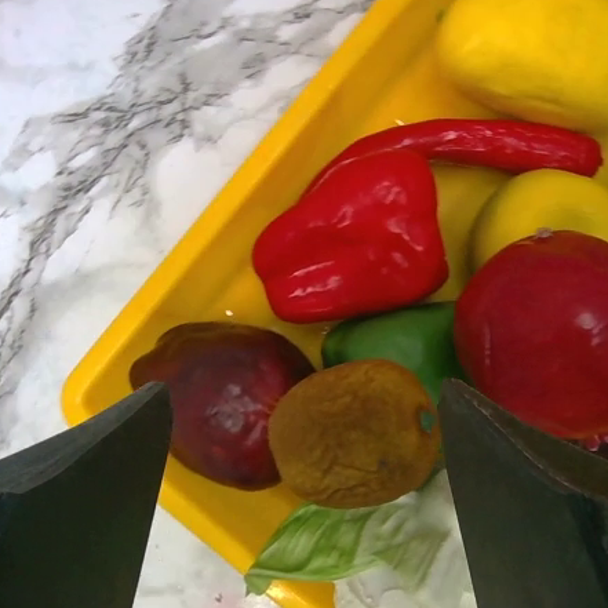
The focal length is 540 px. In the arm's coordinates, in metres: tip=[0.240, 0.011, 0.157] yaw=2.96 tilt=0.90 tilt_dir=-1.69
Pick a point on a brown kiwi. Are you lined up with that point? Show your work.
Brown kiwi: pixel (356, 432)
Spot straight below the gripper: (315, 383)
Offset right in the image ~ 0.015 m
Offset up in the image ~ -0.015 m
Image right, in the arm's axes = (cos(yaw), sin(yaw)) = (cos(2.96), sin(2.96)) = (-0.984, 0.181)
Image up, in the arm's axes = (-sin(yaw), cos(yaw)) = (-0.181, -0.984)
Move = offset right * image right + offset up * image up = 0.015 * (-0.984, 0.181) + (-0.015) * (-0.181, -0.984) = (-0.012, 0.017) m
Goal = tip + move = (0.240, 0.011) + (-0.012, 0.017) = (0.228, 0.028) m
Distance to move = sqrt((-0.012)**2 + 0.017**2) = 0.021 m
Lined up (within 0.02 m)? 0.021 >= 0.02, so no
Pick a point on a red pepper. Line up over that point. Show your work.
Red pepper: pixel (363, 239)
Spot straight below the gripper: (315, 383)
Offset right in the image ~ 0.017 m
Offset up in the image ~ 0.057 m
Image right, in the arm's axes = (cos(yaw), sin(yaw)) = (cos(2.96), sin(2.96)) = (-0.984, 0.181)
Image up, in the arm's axes = (-sin(yaw), cos(yaw)) = (-0.181, -0.984)
Move = offset right * image right + offset up * image up = 0.017 * (-0.984, 0.181) + 0.057 * (-0.181, -0.984) = (-0.027, -0.053) m
Goal = tip + move = (0.240, 0.011) + (-0.027, -0.053) = (0.213, -0.042) m
Distance to move = sqrt((-0.027)**2 + (-0.053)**2) = 0.059 m
Lined up before the move (within 0.02 m)? 0.059 >= 0.02, so no
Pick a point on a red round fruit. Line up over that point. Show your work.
Red round fruit: pixel (561, 332)
Spot straight below the gripper: (315, 383)
Offset right in the image ~ 0.079 m
Offset up in the image ~ 0.017 m
Image right, in the arm's axes = (cos(yaw), sin(yaw)) = (cos(2.96), sin(2.96)) = (-0.984, 0.181)
Image up, in the arm's axes = (-sin(yaw), cos(yaw)) = (-0.181, -0.984)
Move = offset right * image right + offset up * image up = 0.079 * (-0.984, 0.181) + 0.017 * (-0.181, -0.984) = (-0.081, -0.002) m
Goal = tip + move = (0.240, 0.011) + (-0.081, -0.002) = (0.159, 0.009) m
Distance to move = sqrt((-0.081)**2 + (-0.002)**2) = 0.081 m
Lined up before the move (within 0.02 m)? 0.081 >= 0.02, so no
